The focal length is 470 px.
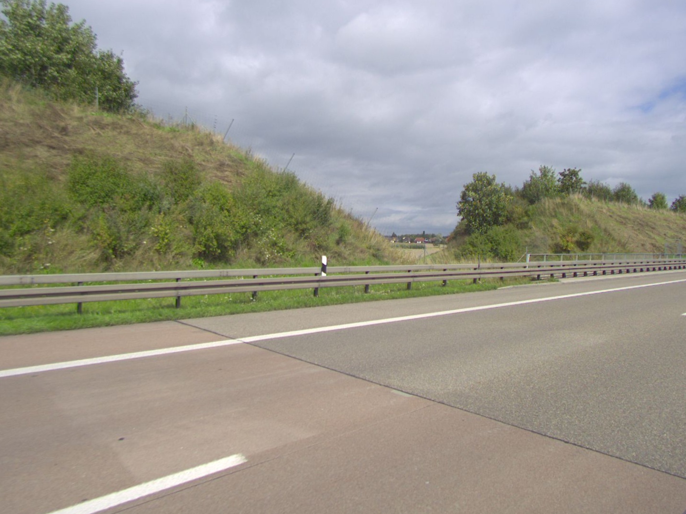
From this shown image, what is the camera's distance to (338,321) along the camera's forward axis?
9.68 metres

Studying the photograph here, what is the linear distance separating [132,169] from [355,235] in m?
9.98

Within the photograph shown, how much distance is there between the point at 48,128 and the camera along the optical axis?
61.0 ft

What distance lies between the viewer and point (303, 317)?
10382 mm

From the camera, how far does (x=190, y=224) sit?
51.2 ft

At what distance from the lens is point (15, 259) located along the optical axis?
40.5 feet

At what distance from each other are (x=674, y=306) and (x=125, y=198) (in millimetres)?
16432

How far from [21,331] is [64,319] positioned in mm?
744

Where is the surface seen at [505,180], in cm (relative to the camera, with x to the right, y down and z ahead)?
(1782, -807, 5148)

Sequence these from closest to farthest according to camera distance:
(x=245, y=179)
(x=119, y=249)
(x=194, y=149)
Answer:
1. (x=119, y=249)
2. (x=245, y=179)
3. (x=194, y=149)

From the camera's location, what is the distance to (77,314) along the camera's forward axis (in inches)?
369

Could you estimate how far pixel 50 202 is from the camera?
43.1 ft

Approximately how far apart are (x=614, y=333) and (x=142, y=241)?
41.6 feet

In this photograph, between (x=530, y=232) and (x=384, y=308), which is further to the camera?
(x=530, y=232)

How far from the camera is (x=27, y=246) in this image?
12.6 m

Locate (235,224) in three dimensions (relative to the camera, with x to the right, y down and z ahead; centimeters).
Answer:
(-387, -113, 1700)

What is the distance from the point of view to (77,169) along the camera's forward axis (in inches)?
589

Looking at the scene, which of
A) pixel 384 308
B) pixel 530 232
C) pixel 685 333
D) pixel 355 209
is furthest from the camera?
pixel 530 232

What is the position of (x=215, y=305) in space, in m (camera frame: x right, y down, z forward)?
(-3.04, 1.12, 11.34)

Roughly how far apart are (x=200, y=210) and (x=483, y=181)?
43.0 m

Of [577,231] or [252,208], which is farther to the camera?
[577,231]

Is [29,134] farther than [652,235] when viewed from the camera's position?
No

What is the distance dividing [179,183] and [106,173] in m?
2.47
